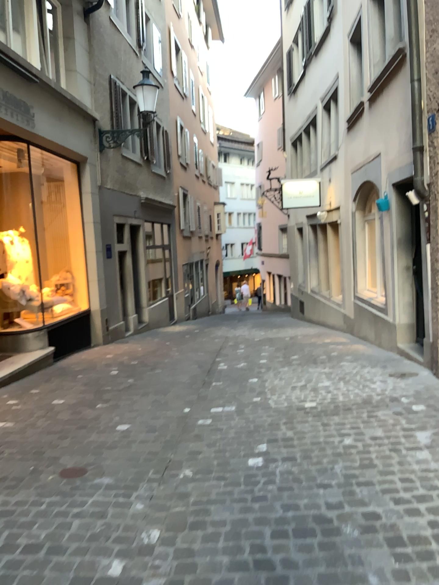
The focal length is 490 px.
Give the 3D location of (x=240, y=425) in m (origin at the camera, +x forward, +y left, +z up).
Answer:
(3.92, -0.17, -1.12)

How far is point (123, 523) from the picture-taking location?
2.49m

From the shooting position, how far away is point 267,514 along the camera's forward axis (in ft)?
8.18

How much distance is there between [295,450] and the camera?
3.30 metres

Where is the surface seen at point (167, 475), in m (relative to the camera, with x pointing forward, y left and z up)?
(3.04, 0.32, -1.18)

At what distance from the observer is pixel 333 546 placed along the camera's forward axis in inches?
86.2

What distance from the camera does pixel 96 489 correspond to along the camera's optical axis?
2.87 m

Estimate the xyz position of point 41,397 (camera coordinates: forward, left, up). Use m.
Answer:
(4.91, 1.78, -1.12)

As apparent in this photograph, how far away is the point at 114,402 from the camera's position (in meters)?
4.72

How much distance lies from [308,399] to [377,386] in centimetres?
72

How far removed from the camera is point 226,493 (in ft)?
9.02

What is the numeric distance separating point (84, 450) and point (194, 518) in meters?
1.29

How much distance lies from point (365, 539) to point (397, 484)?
0.59 metres

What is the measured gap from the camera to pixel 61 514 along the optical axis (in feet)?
8.48

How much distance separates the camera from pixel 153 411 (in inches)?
174
